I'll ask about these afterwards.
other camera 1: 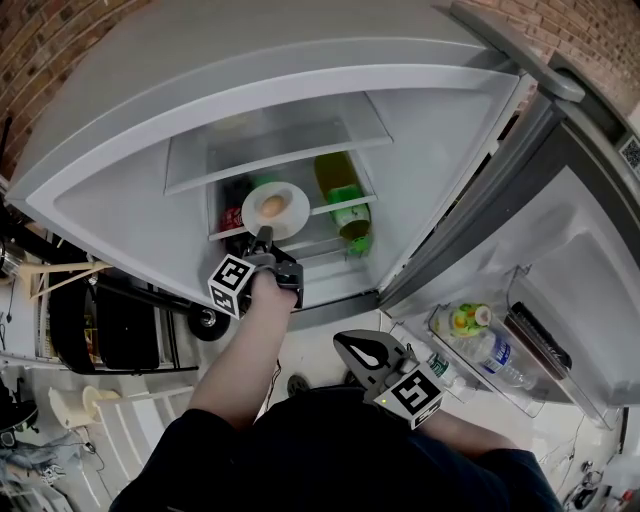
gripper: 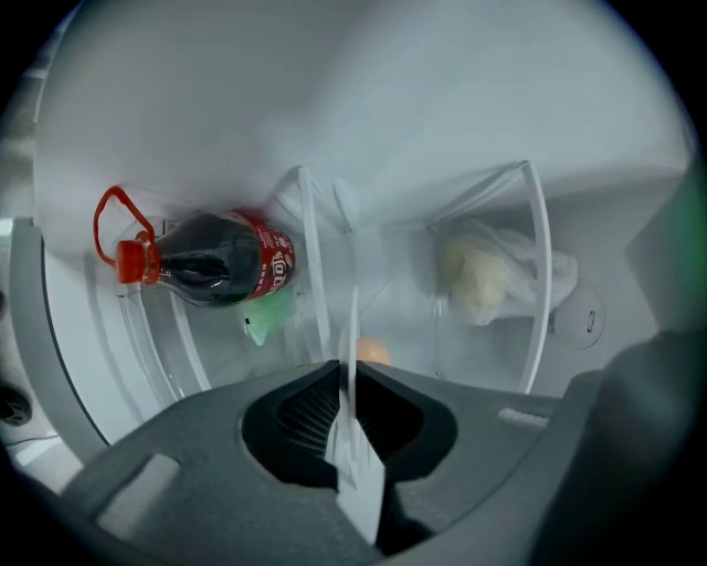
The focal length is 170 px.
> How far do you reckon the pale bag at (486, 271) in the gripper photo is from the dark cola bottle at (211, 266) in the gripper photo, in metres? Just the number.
0.34
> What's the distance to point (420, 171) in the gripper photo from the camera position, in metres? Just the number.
0.14
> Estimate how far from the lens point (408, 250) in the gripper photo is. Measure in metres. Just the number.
0.39
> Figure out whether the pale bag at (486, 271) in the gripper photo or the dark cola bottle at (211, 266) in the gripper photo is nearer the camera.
dark cola bottle
